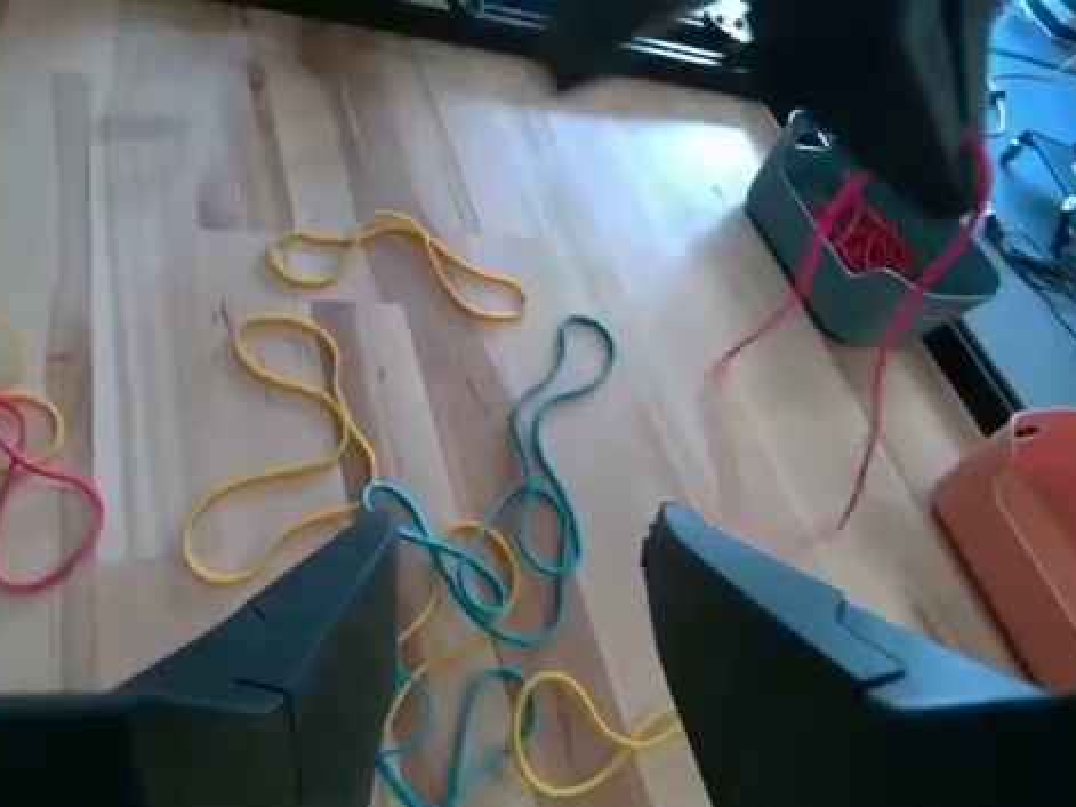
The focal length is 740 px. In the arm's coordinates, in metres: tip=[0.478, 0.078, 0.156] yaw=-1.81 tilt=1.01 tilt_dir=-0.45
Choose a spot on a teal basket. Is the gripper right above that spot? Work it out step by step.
Teal basket: at (855, 300)
Where the gripper would land: (338, 747)
Offset right in the picture ≈ 0.272 m
Offset up in the picture ≈ 0.249 m
Picture right, in the arm's axes = (cos(yaw), sin(yaw)) = (cos(-1.81), sin(-1.81)) = (-0.237, -0.972)
Picture up, in the arm's axes = (-sin(yaw), cos(yaw)) = (0.972, -0.237)
Move = offset right × picture right + offset up × picture up = 0.272 × (-0.237, -0.972) + 0.249 × (0.972, -0.237) = (0.178, -0.323) m
Goal = tip + move = (0.478, 0.078) + (0.178, -0.323) = (0.656, -0.245) m
Distance to move = √(0.178² + (-0.323)²) = 0.369 m
Lined up (within 0.02 m)? 0.369 ≥ 0.02, so no
